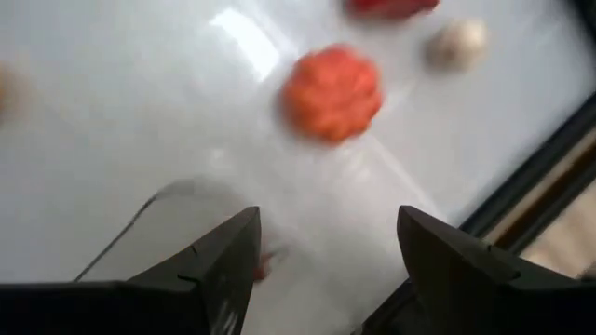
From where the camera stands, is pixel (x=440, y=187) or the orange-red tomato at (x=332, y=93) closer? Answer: orange-red tomato at (x=332, y=93)
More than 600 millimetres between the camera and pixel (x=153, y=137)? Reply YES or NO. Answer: NO.
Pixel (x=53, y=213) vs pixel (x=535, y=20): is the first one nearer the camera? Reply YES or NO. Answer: YES.
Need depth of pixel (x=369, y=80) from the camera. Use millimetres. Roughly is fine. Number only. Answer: 252
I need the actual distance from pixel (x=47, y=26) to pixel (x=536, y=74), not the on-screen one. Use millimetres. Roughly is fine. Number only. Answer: 462
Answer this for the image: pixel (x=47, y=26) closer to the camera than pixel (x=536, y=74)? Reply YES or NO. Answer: YES.
